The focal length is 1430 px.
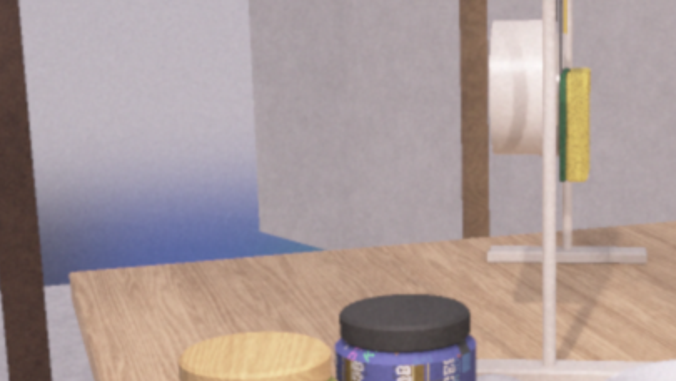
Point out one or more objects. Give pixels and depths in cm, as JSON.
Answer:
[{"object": "sponge", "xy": [575, 124], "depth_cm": 122.5}]

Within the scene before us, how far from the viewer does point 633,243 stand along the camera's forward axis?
1503 millimetres

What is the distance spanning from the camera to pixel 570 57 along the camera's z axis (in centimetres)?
139.2

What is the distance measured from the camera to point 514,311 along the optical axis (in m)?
1.249

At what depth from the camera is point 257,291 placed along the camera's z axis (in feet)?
4.440

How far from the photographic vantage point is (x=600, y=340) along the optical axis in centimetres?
115.3

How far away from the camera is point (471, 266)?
142.3 centimetres
